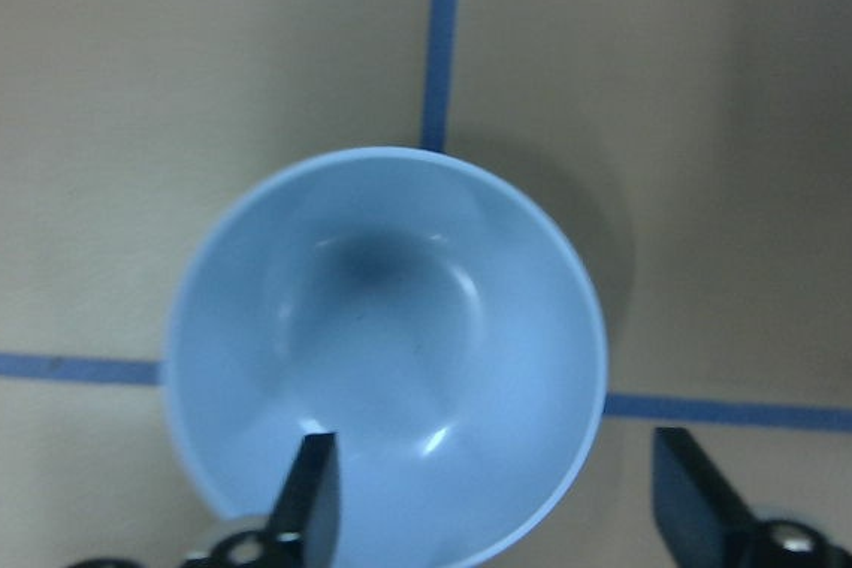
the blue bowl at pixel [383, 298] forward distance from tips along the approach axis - 10.3 centimeters.
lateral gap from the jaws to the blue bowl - Left 3.4 centimeters.
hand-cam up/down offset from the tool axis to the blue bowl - Up 1.3 centimeters.
